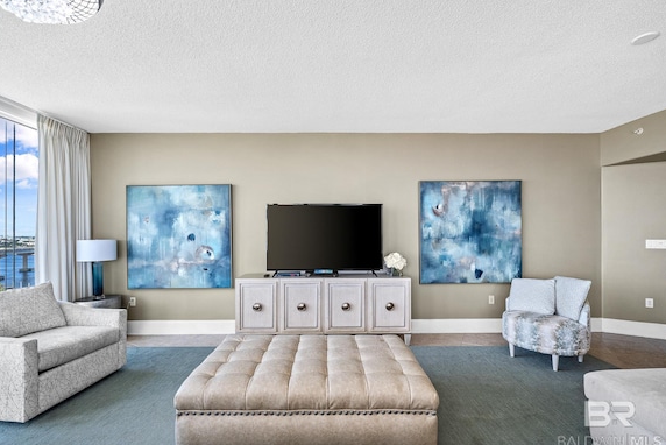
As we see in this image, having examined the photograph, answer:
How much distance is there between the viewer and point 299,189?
459 cm

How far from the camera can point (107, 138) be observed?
15.0 ft

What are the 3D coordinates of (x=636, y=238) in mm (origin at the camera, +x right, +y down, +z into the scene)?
(3743, 196, 4443)

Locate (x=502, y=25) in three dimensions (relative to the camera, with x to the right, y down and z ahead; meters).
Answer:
(1.04, -1.21, 2.21)

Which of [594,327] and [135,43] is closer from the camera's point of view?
[135,43]

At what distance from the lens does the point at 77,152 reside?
14.2 feet

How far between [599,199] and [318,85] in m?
3.99

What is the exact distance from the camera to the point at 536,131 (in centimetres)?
454

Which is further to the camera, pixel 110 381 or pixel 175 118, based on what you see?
pixel 175 118

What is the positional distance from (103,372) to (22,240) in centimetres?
181

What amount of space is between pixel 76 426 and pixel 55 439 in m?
0.15

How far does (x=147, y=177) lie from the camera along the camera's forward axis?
4550 mm

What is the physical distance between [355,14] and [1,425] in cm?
350

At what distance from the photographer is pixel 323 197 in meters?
4.59

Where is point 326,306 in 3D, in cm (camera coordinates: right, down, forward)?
(-8, 97, 408)

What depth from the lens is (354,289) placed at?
410 centimetres

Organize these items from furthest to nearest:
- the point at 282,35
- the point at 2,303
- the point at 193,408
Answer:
the point at 2,303 → the point at 282,35 → the point at 193,408

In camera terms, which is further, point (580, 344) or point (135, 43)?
point (580, 344)

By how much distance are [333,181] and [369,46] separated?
89.1 inches

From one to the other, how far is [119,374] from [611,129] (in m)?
6.12

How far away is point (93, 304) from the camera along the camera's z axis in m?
3.91

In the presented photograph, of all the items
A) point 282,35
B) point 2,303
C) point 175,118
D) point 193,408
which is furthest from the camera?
point 175,118

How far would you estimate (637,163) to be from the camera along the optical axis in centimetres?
443
